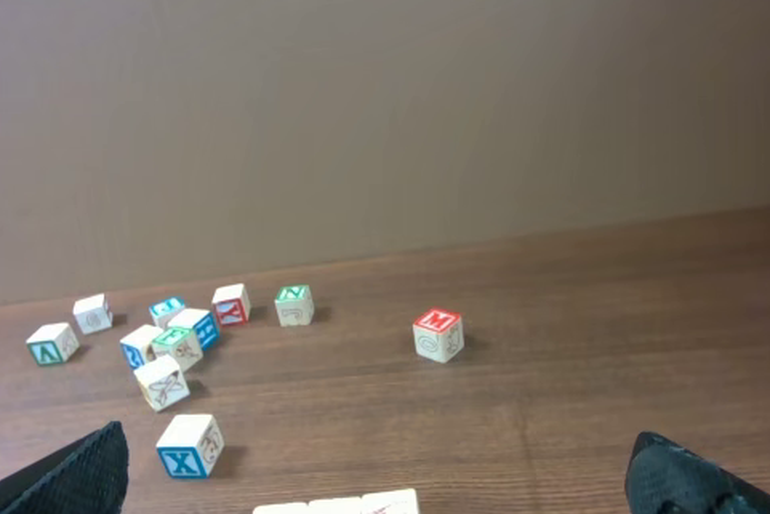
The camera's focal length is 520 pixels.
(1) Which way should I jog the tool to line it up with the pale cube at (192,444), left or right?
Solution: left
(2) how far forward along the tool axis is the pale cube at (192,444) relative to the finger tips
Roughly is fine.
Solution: 19 cm
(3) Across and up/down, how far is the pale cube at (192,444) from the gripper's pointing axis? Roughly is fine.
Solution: 12 cm to the left, 18 cm down
